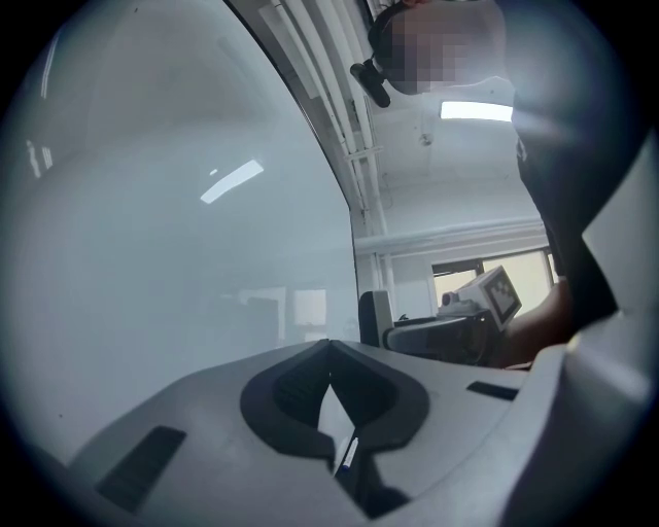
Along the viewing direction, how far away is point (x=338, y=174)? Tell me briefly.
The estimated depth of point (x=338, y=174) from the camera is 208.0 cm.

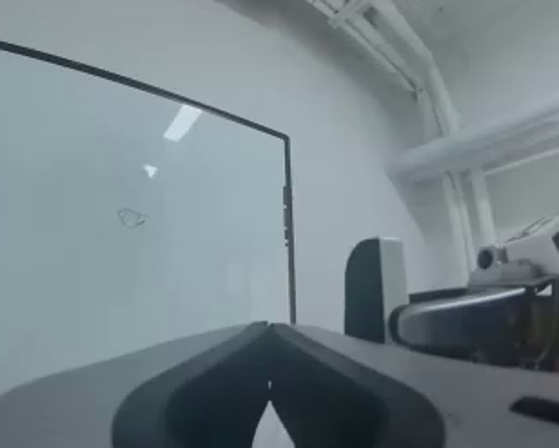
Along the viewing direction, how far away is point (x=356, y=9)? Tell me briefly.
The estimated depth of point (x=356, y=9) from the camera is 123.5 cm.

